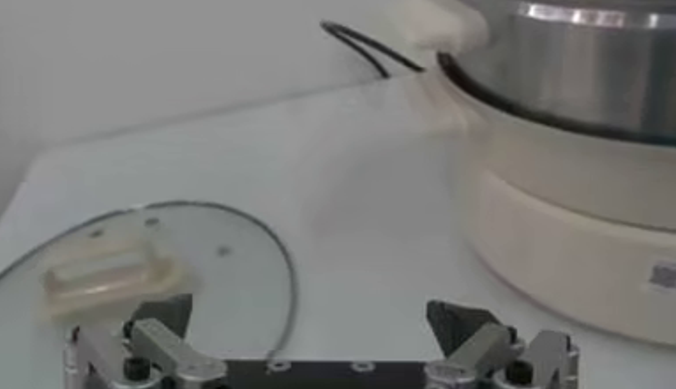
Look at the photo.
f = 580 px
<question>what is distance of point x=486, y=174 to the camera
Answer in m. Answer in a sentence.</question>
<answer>The distance from the camera to point x=486, y=174 is 0.390 m.</answer>
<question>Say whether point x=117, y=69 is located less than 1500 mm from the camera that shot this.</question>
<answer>yes</answer>
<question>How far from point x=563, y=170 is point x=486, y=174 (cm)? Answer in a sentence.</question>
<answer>The Euclidean distance from point x=486, y=174 to point x=563, y=170 measures 6.3 cm.</answer>
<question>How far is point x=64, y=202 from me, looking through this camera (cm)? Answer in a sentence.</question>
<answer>The z-distance from the camera to point x=64, y=202 is 58.9 cm.</answer>
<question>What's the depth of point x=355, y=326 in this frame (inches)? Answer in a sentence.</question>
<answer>The range from the camera to point x=355, y=326 is 16.3 in.</answer>
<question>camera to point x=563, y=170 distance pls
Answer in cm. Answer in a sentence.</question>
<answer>Point x=563, y=170 lies at roughly 33.4 cm from the camera.</answer>
